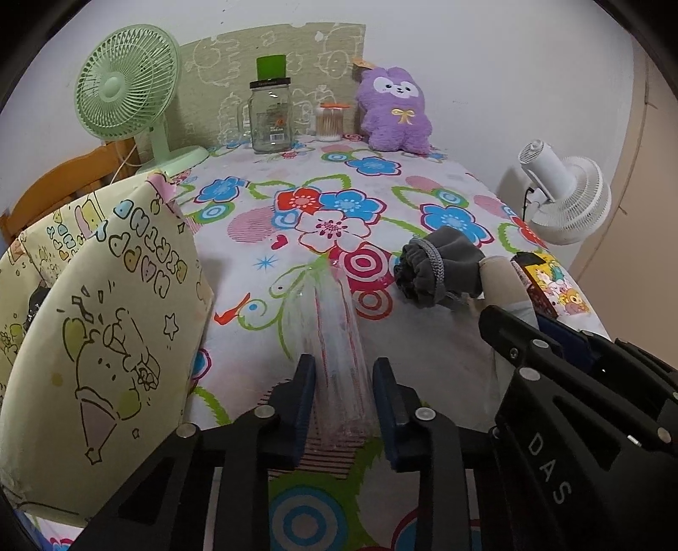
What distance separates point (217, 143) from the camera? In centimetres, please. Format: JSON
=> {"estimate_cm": 48.0}
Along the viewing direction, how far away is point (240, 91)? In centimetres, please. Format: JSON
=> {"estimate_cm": 40.3}
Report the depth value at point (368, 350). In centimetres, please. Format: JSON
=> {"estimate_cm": 14.6}
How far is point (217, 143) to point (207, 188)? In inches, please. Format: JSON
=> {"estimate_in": 11.5}
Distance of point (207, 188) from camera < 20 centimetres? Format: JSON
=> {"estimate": false}
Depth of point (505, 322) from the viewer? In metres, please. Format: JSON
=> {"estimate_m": 0.102}
